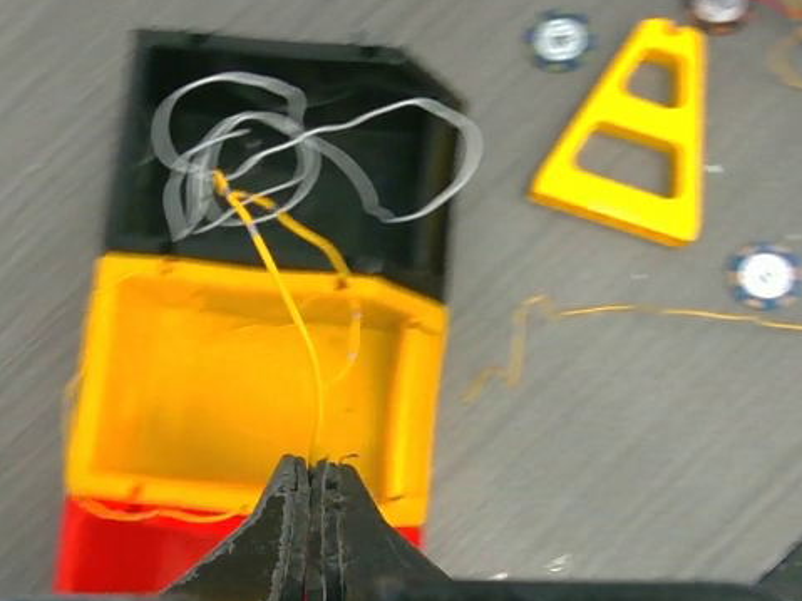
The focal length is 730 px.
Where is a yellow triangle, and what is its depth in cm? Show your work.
Position in the image: (655, 216)
Opposite edges: (610, 225), (676, 26)
Apparent span = √((676 - 610)² + (225 - 26)²) = 210 px
Real span ≈ 12.8 cm
Distance = focal length · real span / apparent span = 730 · 12.8 / 210 = 44.5 cm
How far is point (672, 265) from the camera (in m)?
0.430
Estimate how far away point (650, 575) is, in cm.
41.5
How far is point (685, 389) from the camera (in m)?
0.424
